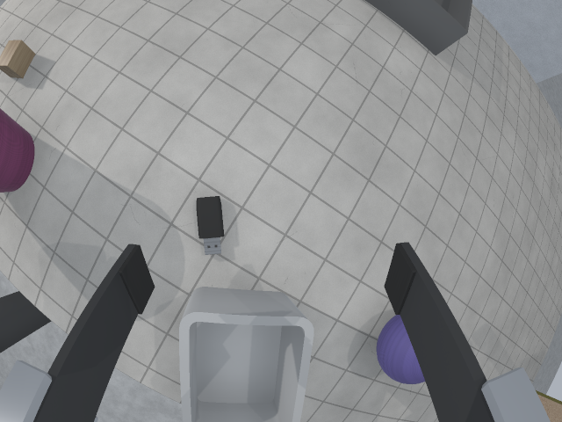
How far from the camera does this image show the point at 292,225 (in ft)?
0.686

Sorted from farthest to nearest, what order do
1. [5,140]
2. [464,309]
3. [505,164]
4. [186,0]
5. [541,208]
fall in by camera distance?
1. [541,208]
2. [505,164]
3. [464,309]
4. [186,0]
5. [5,140]

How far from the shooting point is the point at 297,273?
8.21 inches

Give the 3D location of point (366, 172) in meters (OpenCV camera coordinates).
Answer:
(0.074, -0.033, 0.225)

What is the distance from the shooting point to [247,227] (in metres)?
0.202

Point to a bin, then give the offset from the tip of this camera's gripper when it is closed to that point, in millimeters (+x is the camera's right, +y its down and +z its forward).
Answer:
(243, 356), offset (-24, 93, 87)

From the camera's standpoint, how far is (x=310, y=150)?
0.704ft

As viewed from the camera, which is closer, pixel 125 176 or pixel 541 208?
pixel 125 176

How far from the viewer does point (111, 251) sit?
7.03 inches

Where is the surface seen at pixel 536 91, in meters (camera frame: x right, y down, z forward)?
(0.501, -0.234, 0.324)

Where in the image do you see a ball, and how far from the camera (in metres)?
(398, 353), 0.173 metres

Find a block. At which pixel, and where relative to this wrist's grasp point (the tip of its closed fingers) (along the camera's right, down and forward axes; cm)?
(19, 60), offset (-24.3, -16.7, 3.5)

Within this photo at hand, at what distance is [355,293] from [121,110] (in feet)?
0.814

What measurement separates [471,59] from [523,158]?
169 millimetres

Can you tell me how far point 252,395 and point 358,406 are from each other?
0.114m

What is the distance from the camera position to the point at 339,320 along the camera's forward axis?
21.5 centimetres

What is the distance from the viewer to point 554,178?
321 millimetres

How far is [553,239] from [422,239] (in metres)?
0.372

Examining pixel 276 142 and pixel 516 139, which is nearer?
pixel 276 142

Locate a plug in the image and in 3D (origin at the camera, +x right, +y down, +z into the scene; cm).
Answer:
[210, 223], at (-5.0, 0.9, 18.7)

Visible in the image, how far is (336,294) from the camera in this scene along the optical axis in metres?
0.215
